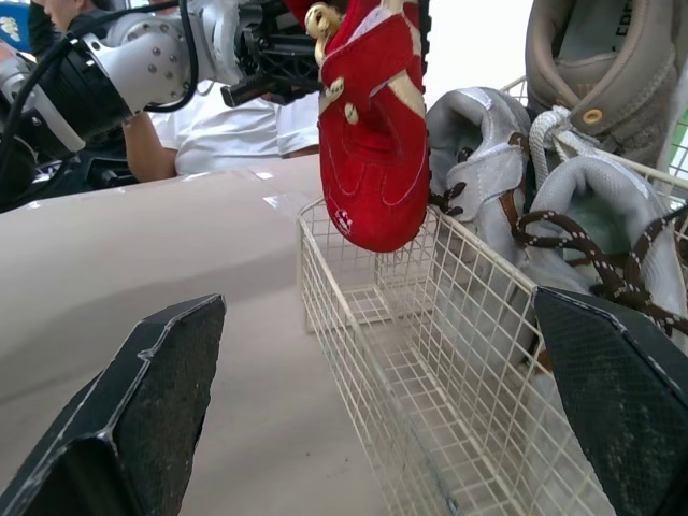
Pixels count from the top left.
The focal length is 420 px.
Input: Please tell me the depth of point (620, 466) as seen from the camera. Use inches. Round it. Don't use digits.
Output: three inches
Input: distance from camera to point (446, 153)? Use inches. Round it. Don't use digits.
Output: nine inches
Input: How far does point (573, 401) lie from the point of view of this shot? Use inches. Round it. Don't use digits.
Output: three inches
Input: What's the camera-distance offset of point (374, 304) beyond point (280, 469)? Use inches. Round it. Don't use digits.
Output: five inches
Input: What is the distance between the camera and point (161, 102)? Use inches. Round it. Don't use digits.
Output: twelve inches
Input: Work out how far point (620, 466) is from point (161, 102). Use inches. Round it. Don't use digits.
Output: thirteen inches
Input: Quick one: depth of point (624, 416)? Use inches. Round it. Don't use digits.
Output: three inches
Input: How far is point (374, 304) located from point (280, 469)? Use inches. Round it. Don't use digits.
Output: seven inches
